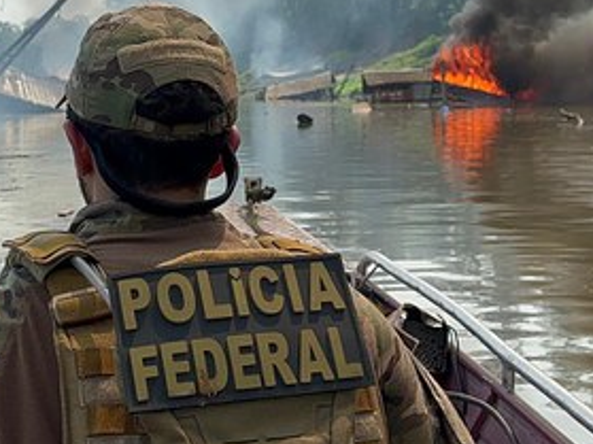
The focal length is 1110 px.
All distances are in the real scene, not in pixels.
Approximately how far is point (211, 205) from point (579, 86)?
181 ft

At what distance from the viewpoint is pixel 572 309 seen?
36.4ft

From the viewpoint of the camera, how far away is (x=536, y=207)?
18.4 metres

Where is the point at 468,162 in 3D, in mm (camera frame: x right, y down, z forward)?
(4024, -1414, 26559)

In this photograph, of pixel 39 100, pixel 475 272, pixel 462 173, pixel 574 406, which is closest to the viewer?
pixel 574 406

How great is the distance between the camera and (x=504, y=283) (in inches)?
488

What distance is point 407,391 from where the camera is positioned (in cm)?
214

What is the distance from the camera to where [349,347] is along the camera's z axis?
190cm

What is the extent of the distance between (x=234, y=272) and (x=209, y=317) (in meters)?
0.09

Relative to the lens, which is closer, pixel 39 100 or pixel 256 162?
pixel 256 162

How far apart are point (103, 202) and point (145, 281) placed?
293 mm

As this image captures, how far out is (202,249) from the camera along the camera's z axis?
1.94 meters

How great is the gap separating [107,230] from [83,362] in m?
0.28

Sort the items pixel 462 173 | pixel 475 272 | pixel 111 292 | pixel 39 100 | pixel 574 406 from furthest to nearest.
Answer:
pixel 39 100, pixel 462 173, pixel 475 272, pixel 574 406, pixel 111 292

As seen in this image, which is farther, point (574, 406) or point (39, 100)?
point (39, 100)

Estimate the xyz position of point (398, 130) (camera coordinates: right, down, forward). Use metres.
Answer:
(3.72, -3.38, 41.23)

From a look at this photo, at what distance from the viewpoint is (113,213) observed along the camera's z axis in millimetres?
1990

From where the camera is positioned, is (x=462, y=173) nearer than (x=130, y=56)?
No

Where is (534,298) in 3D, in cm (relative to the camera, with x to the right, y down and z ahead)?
(241, 77, 1161)

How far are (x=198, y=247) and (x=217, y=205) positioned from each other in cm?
15

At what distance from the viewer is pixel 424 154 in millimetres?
29670

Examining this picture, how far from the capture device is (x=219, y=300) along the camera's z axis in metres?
1.84

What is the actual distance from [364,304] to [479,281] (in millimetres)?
10669
